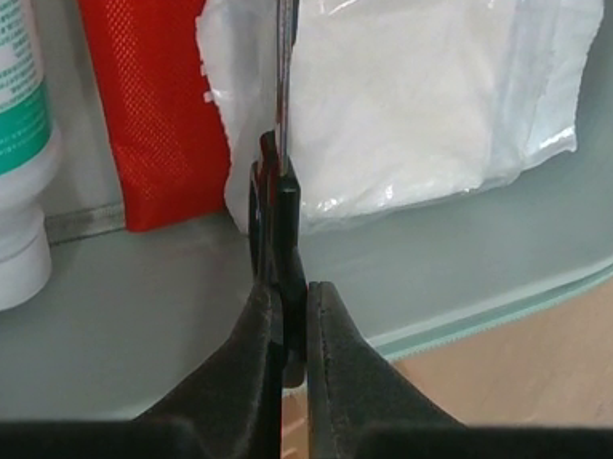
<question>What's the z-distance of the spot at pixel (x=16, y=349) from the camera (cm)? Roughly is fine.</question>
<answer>17 centimeters</answer>
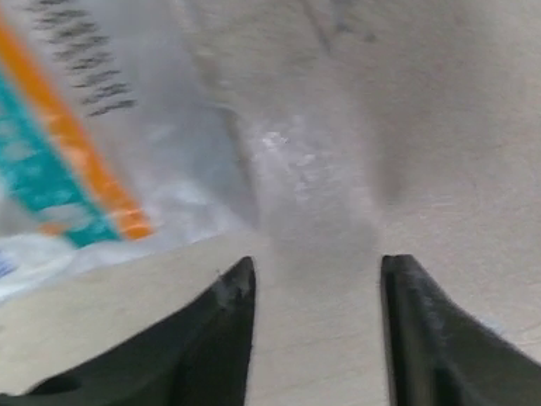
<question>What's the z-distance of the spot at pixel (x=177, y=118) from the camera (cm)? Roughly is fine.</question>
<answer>14 centimeters</answer>
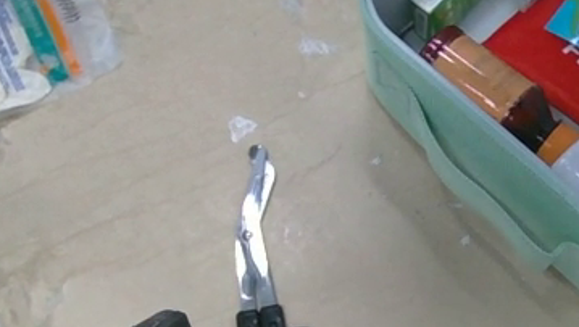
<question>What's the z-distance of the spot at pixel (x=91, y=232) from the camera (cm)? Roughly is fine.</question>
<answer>43 centimeters</answer>
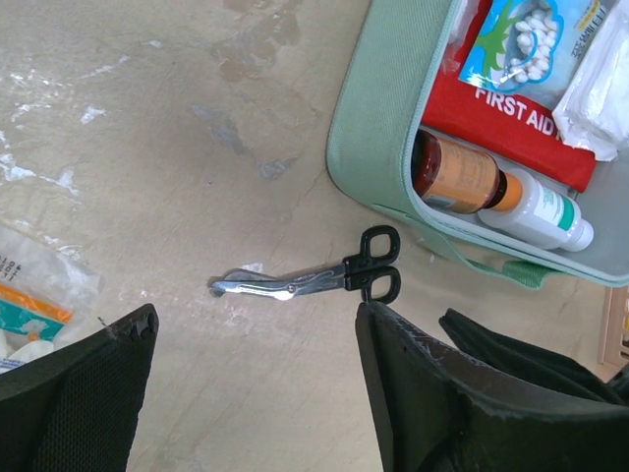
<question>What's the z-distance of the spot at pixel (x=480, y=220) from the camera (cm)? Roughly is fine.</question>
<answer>34 centimeters</answer>
